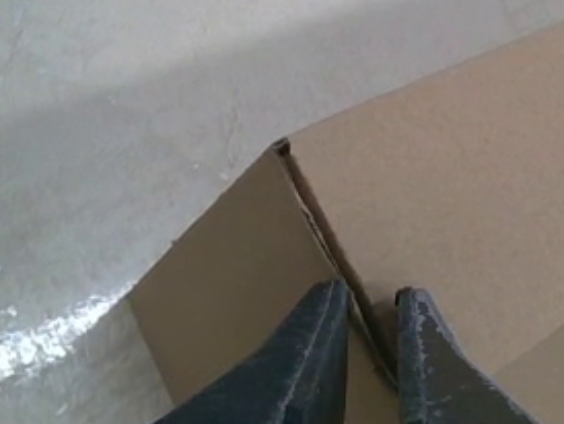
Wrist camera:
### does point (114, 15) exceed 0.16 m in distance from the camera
yes

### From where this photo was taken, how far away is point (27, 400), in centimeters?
The depth is 29.6 cm.

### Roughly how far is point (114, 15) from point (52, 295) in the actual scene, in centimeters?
They're about 11.6 cm apart.

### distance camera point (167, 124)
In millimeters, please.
336 mm, roughly.

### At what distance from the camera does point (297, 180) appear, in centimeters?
Somewhere near 15.3 cm.

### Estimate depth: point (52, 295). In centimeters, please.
30.6 cm, roughly.

